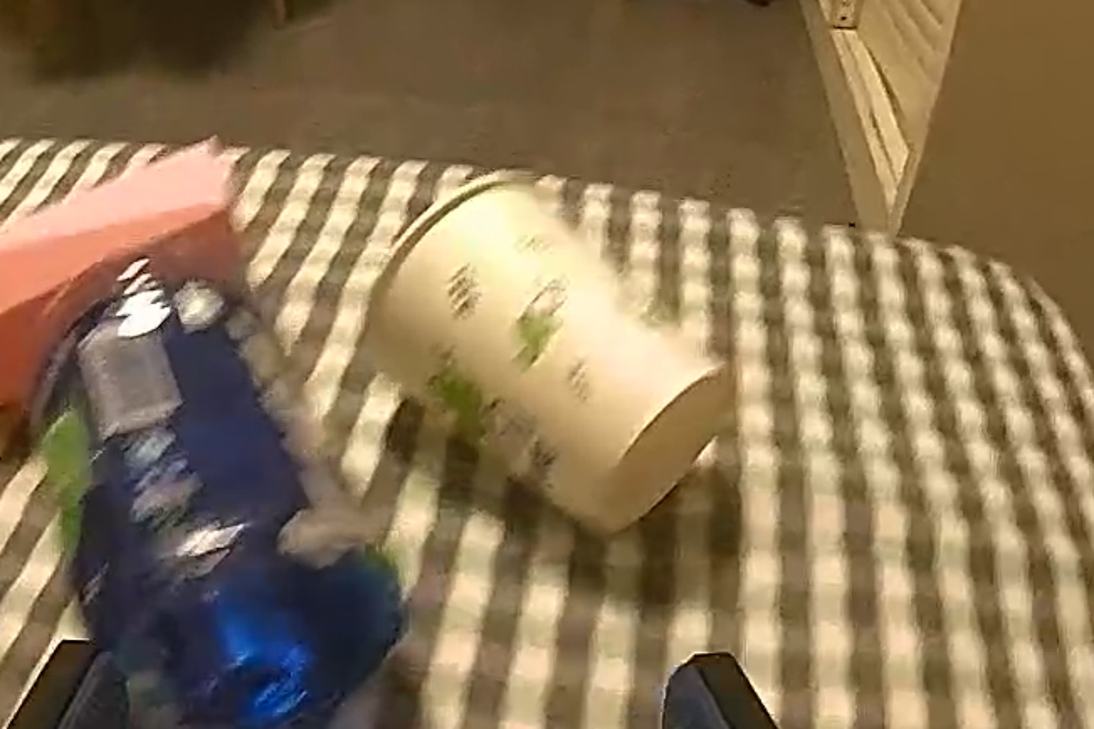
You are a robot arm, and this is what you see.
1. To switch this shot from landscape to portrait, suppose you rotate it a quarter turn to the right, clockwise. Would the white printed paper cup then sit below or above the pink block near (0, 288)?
below
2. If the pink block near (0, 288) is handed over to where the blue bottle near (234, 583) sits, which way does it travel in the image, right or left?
right
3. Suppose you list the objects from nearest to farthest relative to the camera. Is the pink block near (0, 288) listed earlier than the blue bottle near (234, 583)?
no
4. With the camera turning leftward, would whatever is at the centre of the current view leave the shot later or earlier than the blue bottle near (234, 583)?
earlier
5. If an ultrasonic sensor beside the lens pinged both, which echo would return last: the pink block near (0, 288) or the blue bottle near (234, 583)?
the pink block
